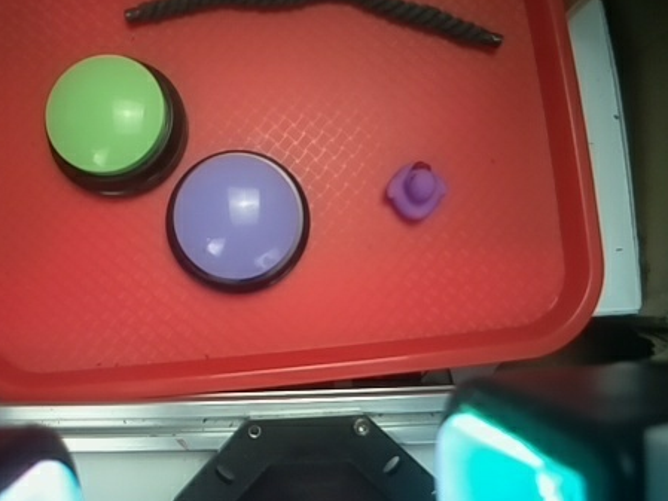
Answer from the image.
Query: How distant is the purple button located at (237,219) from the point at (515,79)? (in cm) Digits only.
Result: 21.3
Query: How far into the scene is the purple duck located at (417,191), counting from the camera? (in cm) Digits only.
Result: 30.2
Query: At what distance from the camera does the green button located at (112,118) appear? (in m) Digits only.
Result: 0.273
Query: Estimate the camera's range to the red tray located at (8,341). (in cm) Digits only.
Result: 28.0
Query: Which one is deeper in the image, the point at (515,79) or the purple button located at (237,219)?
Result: point at (515,79)
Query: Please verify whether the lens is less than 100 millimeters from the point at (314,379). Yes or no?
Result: No
